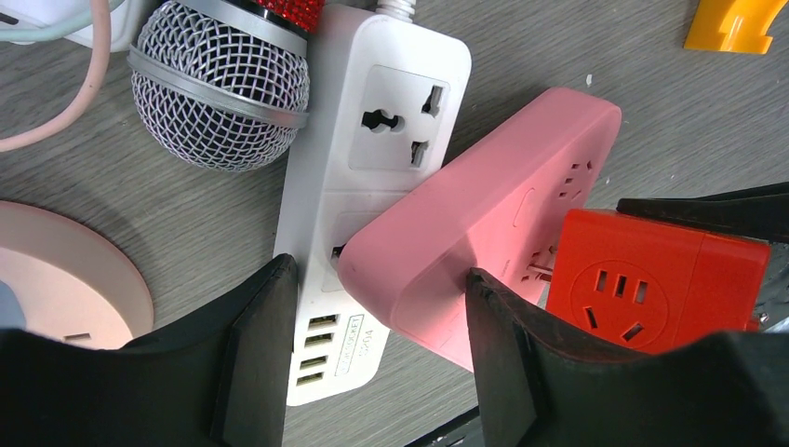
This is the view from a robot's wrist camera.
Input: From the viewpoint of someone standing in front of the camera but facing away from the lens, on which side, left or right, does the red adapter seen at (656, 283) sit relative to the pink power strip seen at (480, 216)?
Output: right
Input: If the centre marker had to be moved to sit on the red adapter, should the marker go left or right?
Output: right
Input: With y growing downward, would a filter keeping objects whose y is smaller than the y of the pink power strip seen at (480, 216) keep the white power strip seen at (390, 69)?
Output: yes
